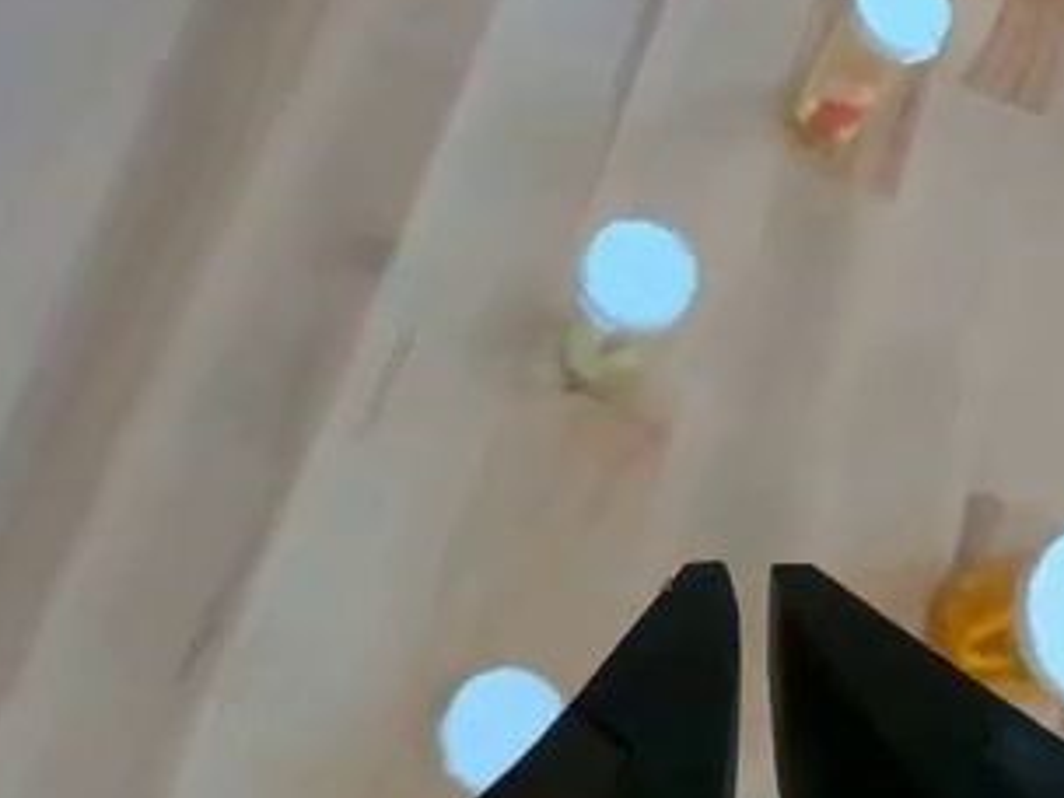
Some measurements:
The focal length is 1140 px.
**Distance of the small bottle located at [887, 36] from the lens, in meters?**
About 0.291 meters.

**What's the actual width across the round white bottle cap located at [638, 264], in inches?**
About 1.1 inches.

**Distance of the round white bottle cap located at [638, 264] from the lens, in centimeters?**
About 26.2 centimeters.

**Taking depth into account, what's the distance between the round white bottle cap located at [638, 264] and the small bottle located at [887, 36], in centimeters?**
About 9.4 centimeters.

